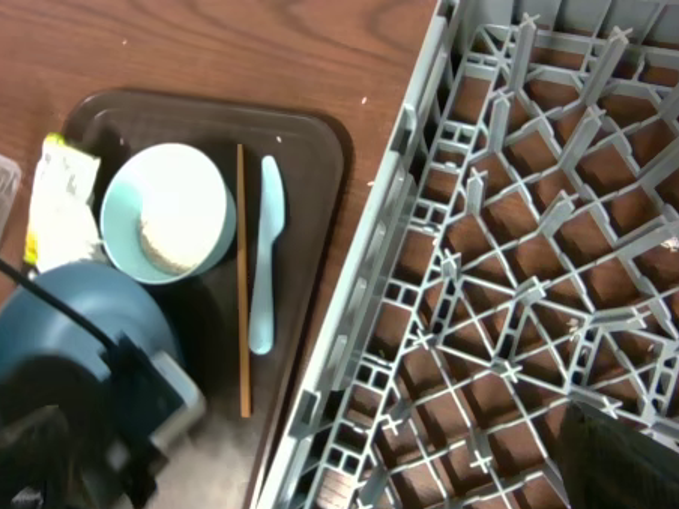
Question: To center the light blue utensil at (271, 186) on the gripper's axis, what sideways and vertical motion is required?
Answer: left: 0.044m, then down: 0.042m

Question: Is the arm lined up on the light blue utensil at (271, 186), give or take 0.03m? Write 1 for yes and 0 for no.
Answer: 0

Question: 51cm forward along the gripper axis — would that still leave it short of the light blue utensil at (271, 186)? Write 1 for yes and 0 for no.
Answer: 0

